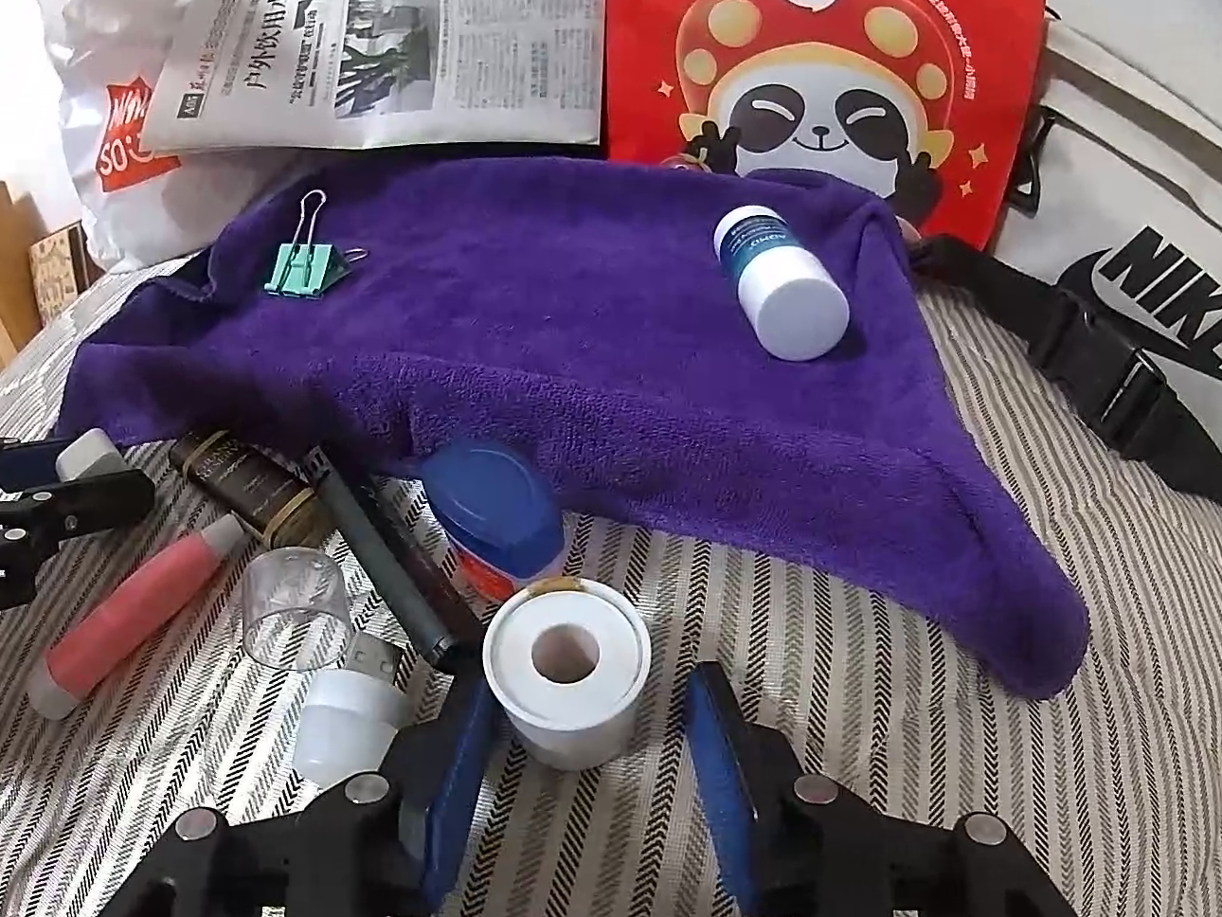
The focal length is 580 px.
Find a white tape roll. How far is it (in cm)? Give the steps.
Position in the image: (564, 654)
Edge pixels: (506, 710), (645, 628)
Apparent size = √((645 - 506)² + (710 - 628)²) = 161 px
Real size ≈ 2.8 cm
Distance from the camera = focal length × real size / apparent size = 580 × 2.8 / 161 = 10.1 cm
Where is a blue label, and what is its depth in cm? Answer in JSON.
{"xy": [758, 234], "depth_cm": 19.7}
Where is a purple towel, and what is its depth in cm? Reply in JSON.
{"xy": [553, 307], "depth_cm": 21.9}
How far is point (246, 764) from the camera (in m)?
0.110
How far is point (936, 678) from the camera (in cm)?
12.0
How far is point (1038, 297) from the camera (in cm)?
21.6
